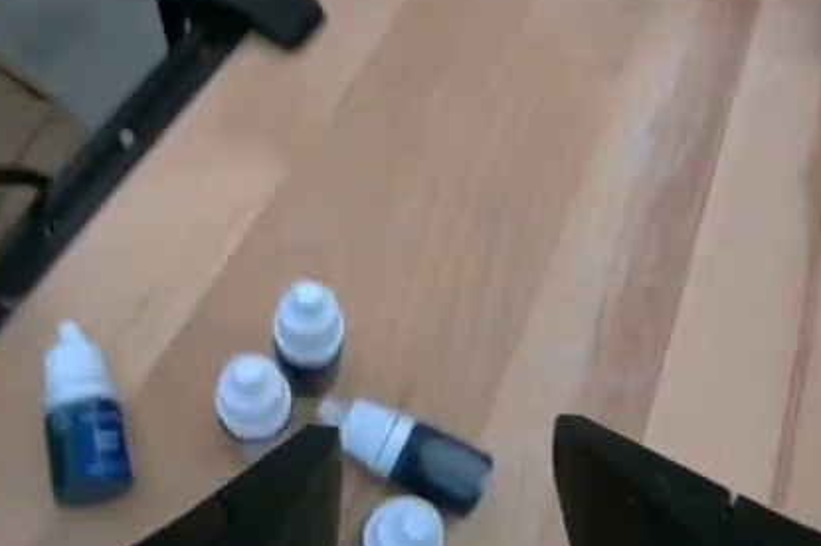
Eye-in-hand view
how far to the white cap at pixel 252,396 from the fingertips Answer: 5.2 centimeters
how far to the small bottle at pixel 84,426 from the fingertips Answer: 9.7 centimeters
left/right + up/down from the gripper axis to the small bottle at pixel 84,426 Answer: left by 8.5 centimeters, down by 2.1 centimeters
